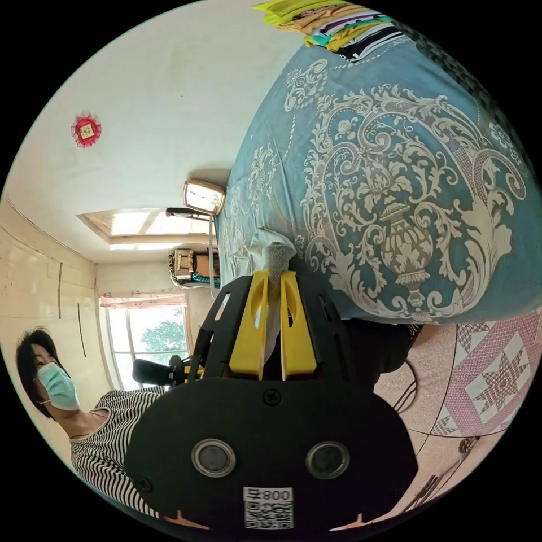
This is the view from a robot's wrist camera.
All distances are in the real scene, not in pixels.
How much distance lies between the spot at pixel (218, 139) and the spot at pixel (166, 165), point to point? 0.440 m
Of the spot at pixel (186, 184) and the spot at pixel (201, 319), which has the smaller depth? the spot at pixel (186, 184)
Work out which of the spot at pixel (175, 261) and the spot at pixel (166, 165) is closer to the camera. the spot at pixel (166, 165)
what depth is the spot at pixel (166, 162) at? 0.784 m
